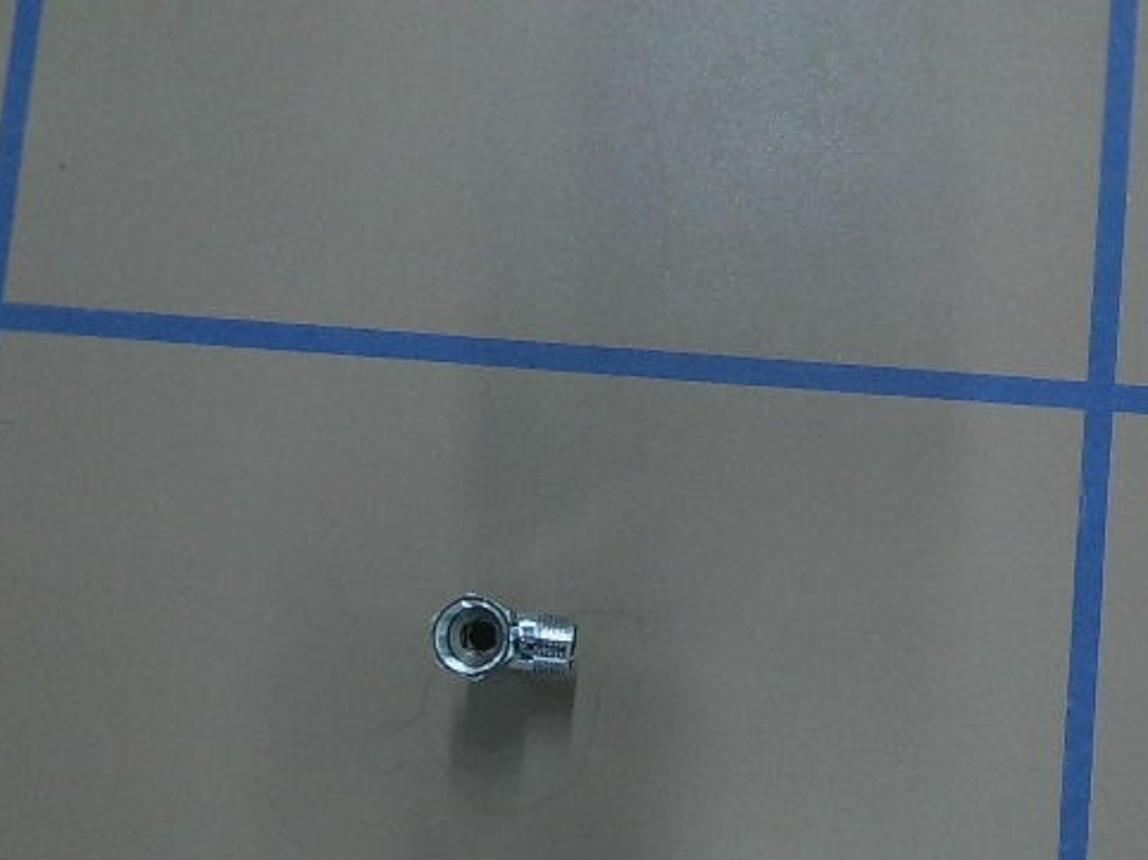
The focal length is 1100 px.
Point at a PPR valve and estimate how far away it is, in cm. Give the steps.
Position in the image: (479, 637)
Endpoints: (432, 637), (575, 637)
Size in the image = 575 - 432 = 143 px
Real size ≈ 4.5 cm
Distance from the camera = focal length · real size / size in the image = 1100 · 4.5 / 143 = 34.6 cm
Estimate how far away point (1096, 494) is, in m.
0.390
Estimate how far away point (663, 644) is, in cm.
38.8
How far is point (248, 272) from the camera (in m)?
0.397
